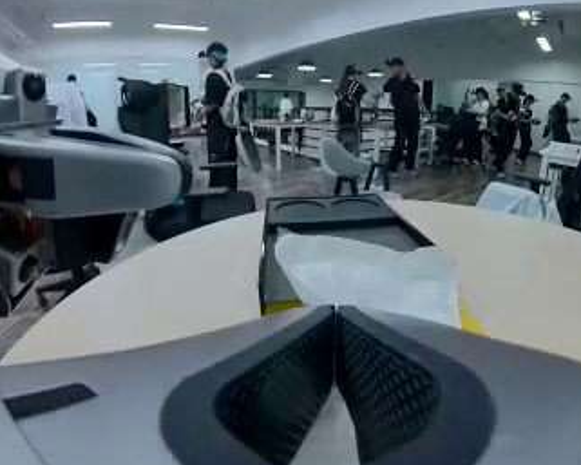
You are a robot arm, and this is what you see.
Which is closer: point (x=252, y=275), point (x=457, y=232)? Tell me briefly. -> Should be point (x=252, y=275).
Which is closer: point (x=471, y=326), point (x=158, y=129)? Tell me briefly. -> Should be point (x=471, y=326).
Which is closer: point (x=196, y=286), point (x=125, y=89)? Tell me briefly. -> Should be point (x=196, y=286).
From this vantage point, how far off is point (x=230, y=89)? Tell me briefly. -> Roughly 2.172 m from the viewpoint.
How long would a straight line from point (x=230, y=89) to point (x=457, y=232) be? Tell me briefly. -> I get 2.256 m.
